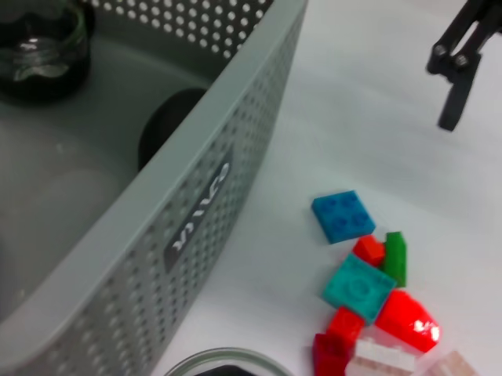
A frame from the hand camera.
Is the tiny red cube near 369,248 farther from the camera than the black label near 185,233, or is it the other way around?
the tiny red cube
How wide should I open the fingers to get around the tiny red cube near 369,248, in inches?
0.7 inches
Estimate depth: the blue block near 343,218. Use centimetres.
30.2 centimetres
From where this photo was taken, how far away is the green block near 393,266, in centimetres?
28.3 centimetres
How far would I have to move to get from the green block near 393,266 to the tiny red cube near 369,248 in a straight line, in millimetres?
17 millimetres
